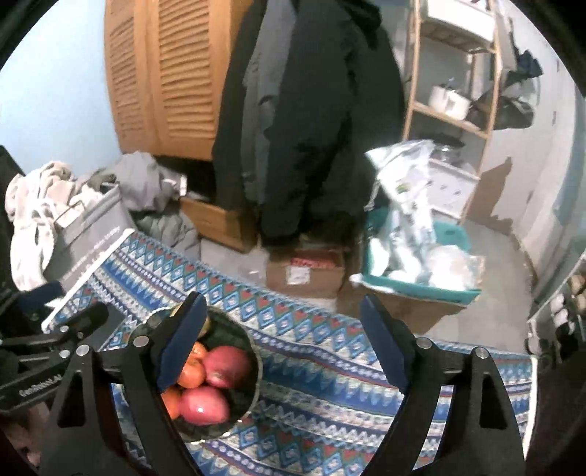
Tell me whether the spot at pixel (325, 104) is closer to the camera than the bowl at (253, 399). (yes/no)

No.

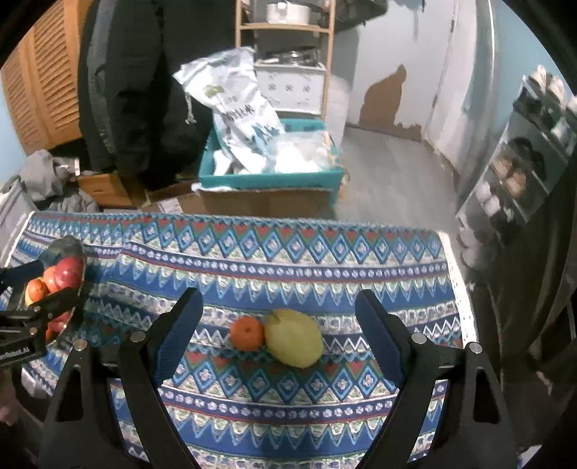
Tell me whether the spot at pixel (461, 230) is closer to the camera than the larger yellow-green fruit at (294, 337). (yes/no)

No.

